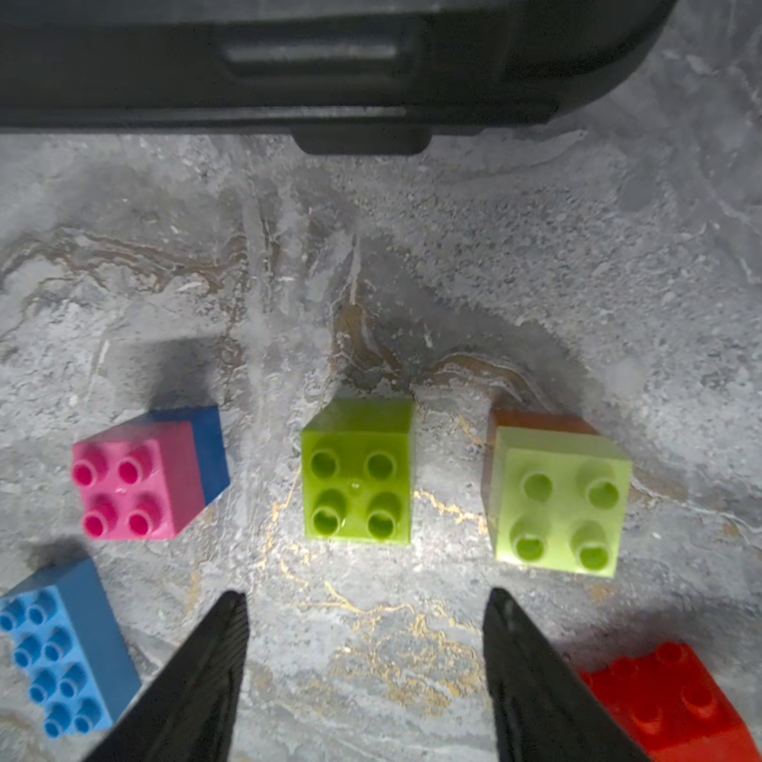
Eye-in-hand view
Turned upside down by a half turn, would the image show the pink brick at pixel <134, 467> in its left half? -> no
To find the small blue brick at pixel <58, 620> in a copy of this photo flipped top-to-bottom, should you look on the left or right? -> left
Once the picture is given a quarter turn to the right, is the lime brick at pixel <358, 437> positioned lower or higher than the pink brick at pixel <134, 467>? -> lower
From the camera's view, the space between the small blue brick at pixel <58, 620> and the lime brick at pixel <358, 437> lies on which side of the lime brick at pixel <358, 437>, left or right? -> left
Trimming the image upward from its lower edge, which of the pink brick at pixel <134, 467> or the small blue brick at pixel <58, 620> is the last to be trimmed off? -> the pink brick
